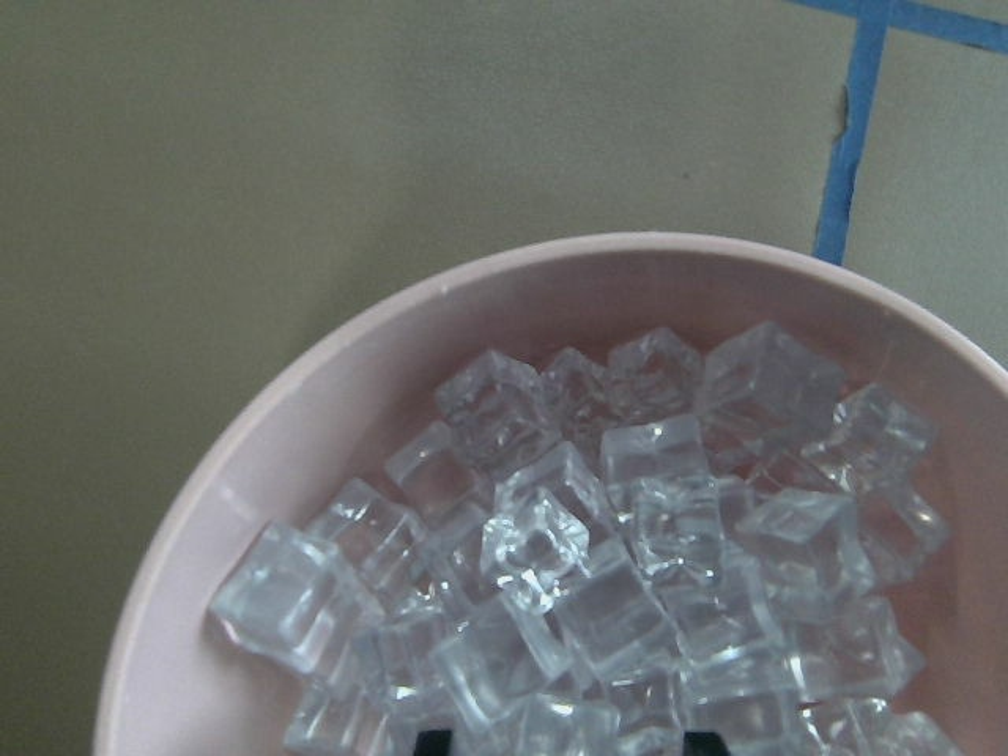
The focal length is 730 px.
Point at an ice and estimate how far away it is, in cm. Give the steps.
Pixel: (492, 405)
Endpoints: (475, 359), (519, 469)
Size in pixels = √((519 - 475)² + (469 - 359)²) = 118 px
Physical size ≈ 3.1 cm
Depth = focal length × physical size / size in pixels = 730 × 3.1 / 118 = 19.2 cm
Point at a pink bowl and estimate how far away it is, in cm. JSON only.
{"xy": [180, 693], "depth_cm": 14.6}
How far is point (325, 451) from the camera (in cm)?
16.6
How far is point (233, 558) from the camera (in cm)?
15.6
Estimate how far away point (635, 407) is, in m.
0.183
